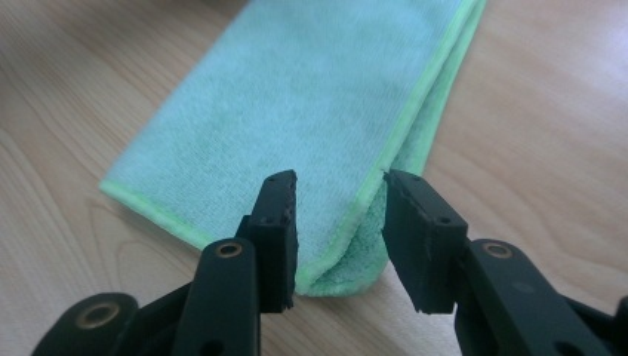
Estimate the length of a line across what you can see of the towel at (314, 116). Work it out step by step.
Actual span ~ 13.5 cm
Edge pixels: (193, 70), (424, 159)
Apparent span = sqrt((424 - 193)**2 + (159 - 70)**2) = 248 px
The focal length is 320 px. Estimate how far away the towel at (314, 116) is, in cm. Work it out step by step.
Depth = focal length * actual span / apparent span = 320 * 13.5 / 248 = 17.4 cm
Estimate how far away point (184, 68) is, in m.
0.190
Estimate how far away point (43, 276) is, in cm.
14.2
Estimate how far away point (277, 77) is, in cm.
17.7
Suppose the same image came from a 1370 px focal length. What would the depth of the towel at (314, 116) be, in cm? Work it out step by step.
Depth = focal length * actual span / apparent span = 1370 * 13.5 / 248 = 74.6 cm
